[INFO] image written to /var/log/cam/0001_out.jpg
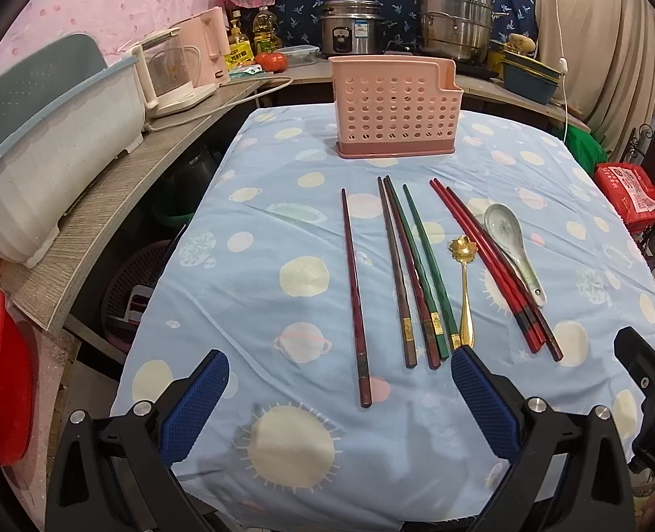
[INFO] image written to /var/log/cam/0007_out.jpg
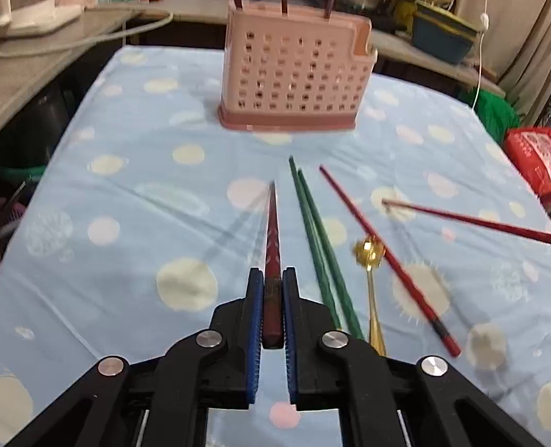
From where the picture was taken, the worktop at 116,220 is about 256 millimetres away.
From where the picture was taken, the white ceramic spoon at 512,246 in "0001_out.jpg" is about 245 millimetres away.
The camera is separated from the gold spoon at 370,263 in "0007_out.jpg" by 271 millimetres.
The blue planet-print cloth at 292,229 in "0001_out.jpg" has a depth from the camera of 288 millimetres.
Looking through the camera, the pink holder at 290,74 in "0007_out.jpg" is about 333 millimetres away.
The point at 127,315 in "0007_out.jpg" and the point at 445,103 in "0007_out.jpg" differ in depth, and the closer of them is the point at 127,315 in "0007_out.jpg".
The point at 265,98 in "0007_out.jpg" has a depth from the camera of 352 millimetres.
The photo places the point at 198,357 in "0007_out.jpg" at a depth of 71 millimetres.
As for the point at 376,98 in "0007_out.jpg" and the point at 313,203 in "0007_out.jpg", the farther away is the point at 376,98 in "0007_out.jpg".
